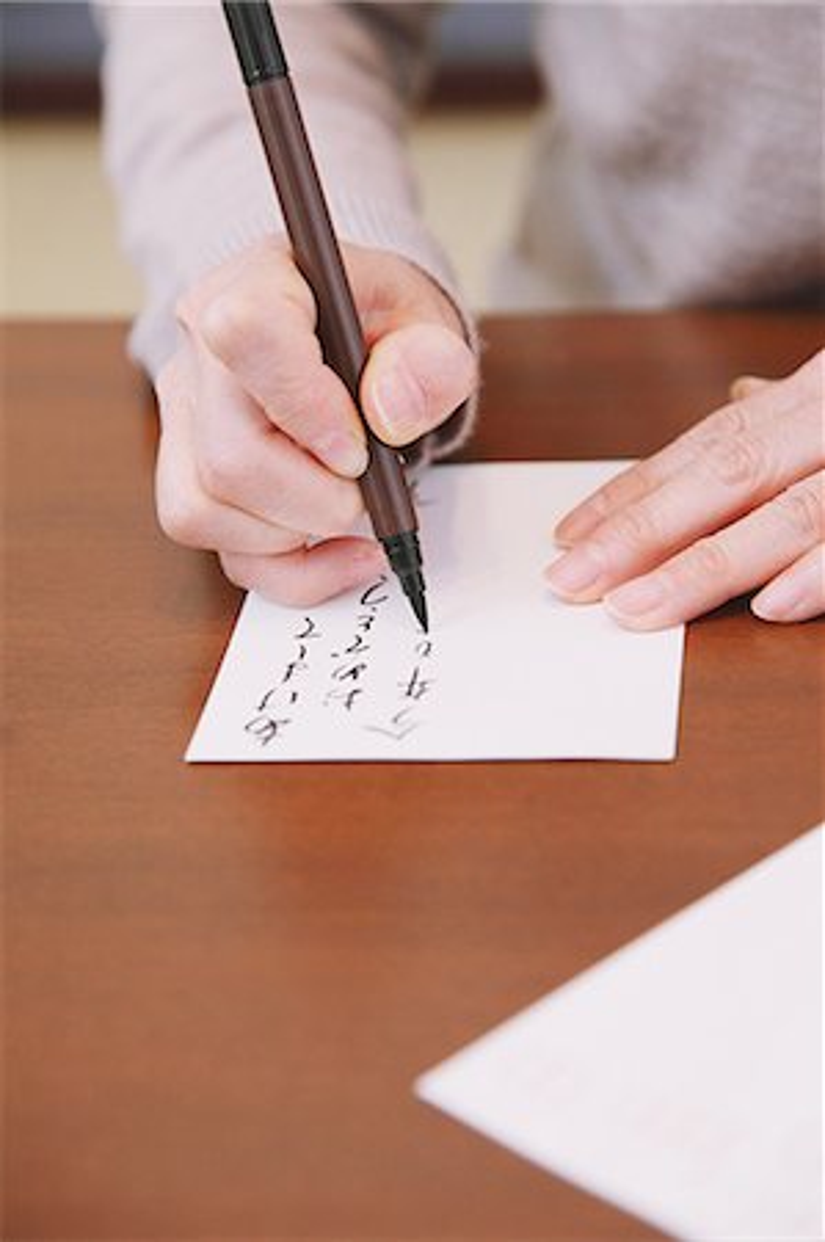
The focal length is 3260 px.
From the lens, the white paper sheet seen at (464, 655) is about 28 inches away.
